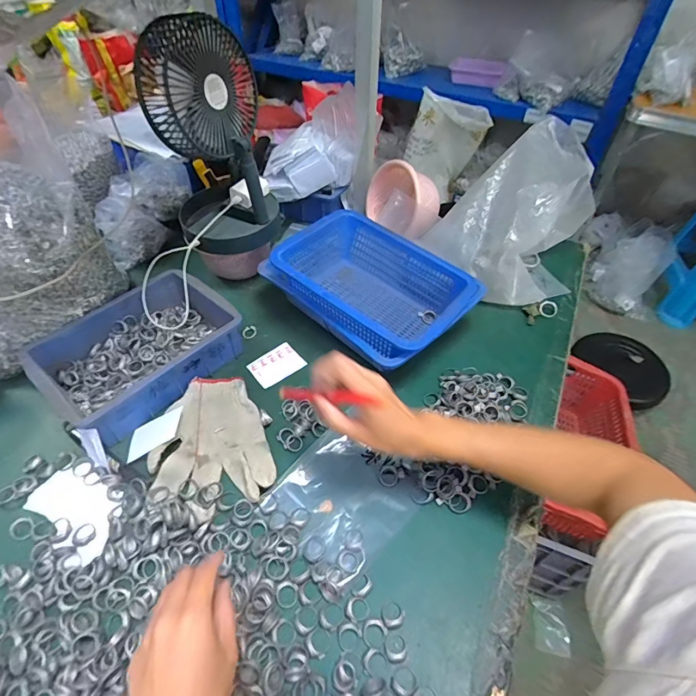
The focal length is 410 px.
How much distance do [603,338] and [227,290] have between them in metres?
1.399

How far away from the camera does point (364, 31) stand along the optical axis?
664 millimetres

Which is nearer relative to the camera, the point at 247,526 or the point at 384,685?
the point at 384,685

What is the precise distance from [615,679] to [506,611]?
0.180 meters

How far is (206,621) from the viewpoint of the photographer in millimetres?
290

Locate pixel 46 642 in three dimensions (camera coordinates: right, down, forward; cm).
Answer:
(-28.3, 27.5, 38.6)

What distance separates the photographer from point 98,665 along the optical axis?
368 millimetres

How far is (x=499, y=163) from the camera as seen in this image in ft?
2.424

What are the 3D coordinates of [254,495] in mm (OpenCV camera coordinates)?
(-107, 168, 468)

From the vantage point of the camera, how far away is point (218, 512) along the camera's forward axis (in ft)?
1.537

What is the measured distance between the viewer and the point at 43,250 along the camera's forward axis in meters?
0.527

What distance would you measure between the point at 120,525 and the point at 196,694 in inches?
9.69

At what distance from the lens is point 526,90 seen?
2110mm

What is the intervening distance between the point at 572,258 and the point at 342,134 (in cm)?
48.9

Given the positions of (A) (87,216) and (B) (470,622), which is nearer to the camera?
(B) (470,622)

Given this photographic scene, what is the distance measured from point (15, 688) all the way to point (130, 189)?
78.1 centimetres

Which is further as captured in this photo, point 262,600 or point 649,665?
point 262,600

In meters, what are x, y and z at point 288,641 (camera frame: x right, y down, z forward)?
(-0.055, 0.274, 0.385)

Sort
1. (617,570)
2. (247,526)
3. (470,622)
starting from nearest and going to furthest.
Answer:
1. (617,570)
2. (470,622)
3. (247,526)

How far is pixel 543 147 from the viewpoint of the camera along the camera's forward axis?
0.727m

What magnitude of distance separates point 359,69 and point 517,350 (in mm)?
543

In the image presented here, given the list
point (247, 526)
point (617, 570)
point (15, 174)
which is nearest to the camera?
point (617, 570)

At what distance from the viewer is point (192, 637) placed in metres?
0.280
